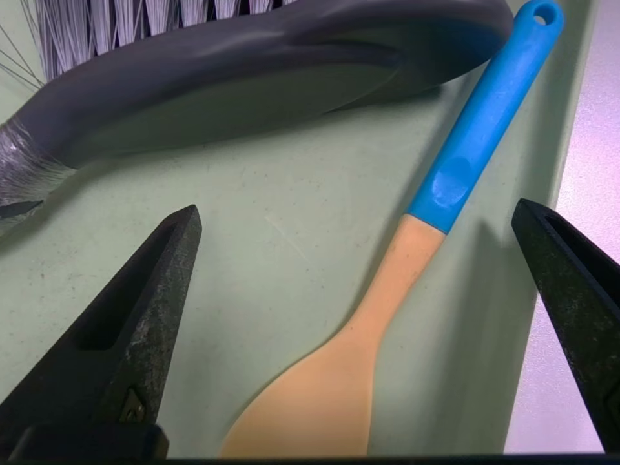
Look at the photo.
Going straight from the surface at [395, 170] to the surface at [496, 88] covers 0.040 metres.
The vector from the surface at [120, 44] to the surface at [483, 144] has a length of 0.105 metres.
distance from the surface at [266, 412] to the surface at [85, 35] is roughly 0.120 metres
